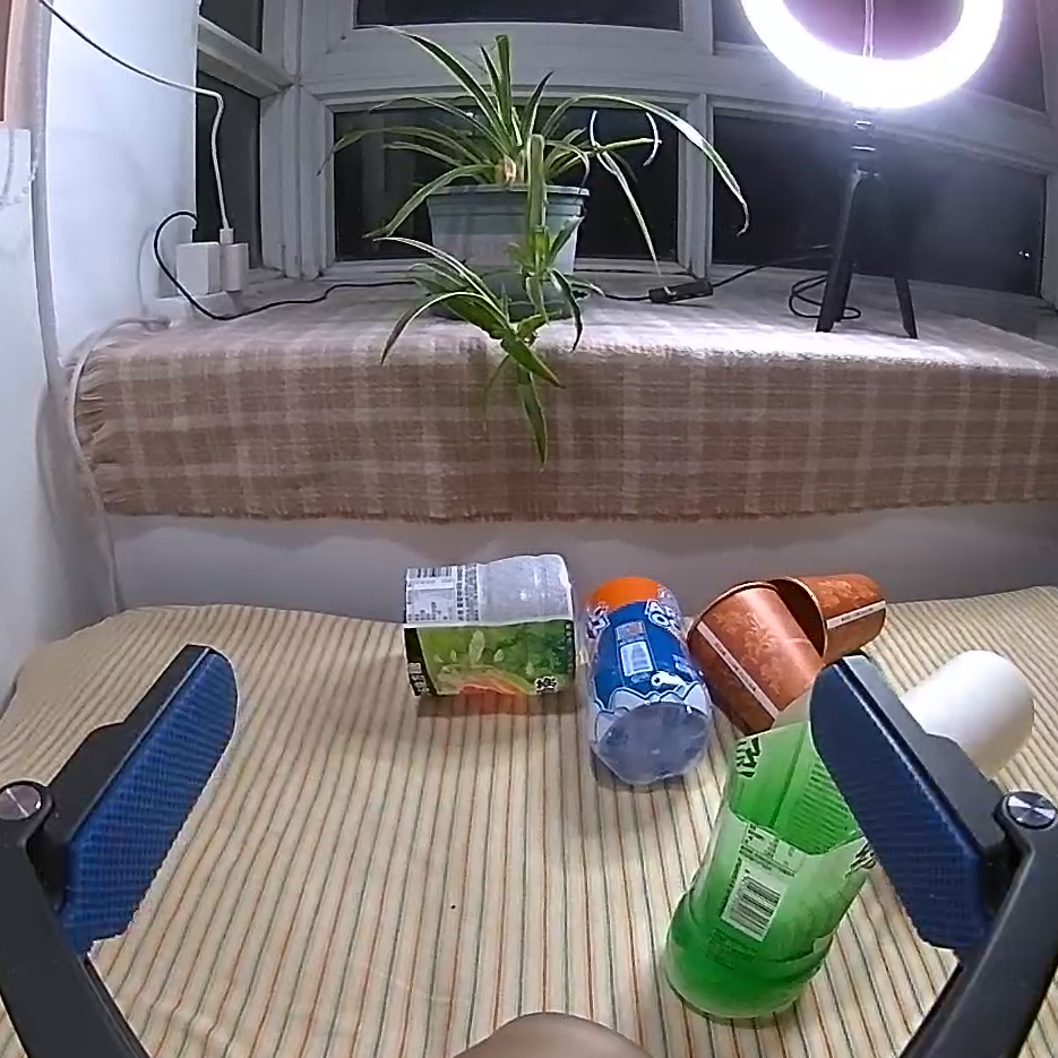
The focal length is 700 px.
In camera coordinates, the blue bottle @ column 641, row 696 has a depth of 314 mm.
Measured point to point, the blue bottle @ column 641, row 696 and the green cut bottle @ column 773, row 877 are 146 mm apart.
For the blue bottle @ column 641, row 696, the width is 60 mm.
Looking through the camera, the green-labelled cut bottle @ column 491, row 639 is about 369 mm away.
